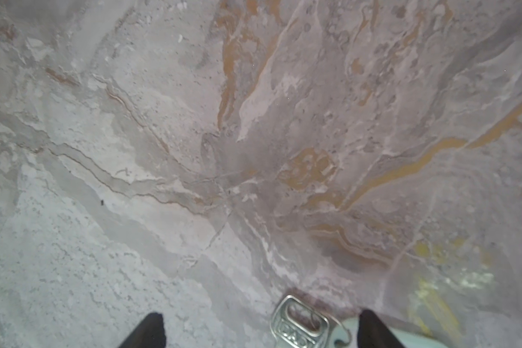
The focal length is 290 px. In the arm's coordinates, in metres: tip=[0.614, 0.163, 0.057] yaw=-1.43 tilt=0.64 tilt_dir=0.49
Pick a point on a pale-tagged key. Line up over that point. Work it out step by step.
Pale-tagged key: pixel (299, 340)
Where the gripper would land: (275, 294)
Gap right in the image ≈ 0.011 m
Gap up in the image ≈ -0.018 m
Image right, in the arm's axes = (cos(yaw), sin(yaw)) = (cos(-1.43), sin(-1.43)) = (0.140, -0.990)
Image up, in the arm's axes = (-sin(yaw), cos(yaw)) = (0.990, 0.140)
Move = gap right × image right + gap up × image up = 0.011 × (0.140, -0.990) + (-0.018) × (0.990, 0.140) = (-0.016, -0.013) m
New position = tip + move = (0.614, 0.163) + (-0.016, -0.013) = (0.598, 0.150) m
Distance to move = √((-0.016)² + (-0.013)²) = 0.021 m
Already lined up (within 0.02 m)? 0.021 ≥ 0.02, so no
